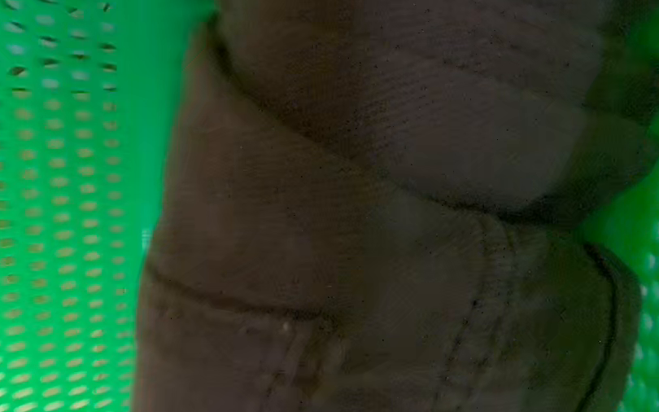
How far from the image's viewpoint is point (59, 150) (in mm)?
192

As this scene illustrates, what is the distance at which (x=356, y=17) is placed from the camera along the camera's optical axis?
83 millimetres

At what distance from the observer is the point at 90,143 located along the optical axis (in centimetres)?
20.0

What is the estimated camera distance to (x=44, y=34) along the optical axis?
0.18 meters

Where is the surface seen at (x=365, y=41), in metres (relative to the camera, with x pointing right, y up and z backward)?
(0.004, 0.021, -0.083)

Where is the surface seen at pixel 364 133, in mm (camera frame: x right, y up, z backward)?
(5, 9, -84)

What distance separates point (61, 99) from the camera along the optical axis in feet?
0.62

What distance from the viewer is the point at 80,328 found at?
0.682 feet

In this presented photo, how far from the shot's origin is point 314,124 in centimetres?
8.5

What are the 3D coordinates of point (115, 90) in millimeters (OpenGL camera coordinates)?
(-79, 39, -203)

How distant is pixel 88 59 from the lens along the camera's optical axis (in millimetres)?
194

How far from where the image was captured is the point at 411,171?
8.5cm
